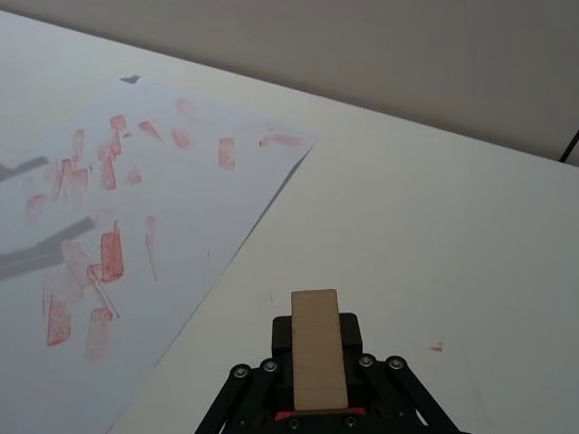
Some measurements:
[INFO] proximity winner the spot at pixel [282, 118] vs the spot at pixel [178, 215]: The spot at pixel [178, 215].
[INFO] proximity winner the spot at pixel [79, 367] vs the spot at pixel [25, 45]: The spot at pixel [79, 367].
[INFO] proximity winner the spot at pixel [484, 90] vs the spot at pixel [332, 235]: The spot at pixel [332, 235].
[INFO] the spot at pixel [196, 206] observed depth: 31.9 centimeters.
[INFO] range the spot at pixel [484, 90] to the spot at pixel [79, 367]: 36.4 centimeters.
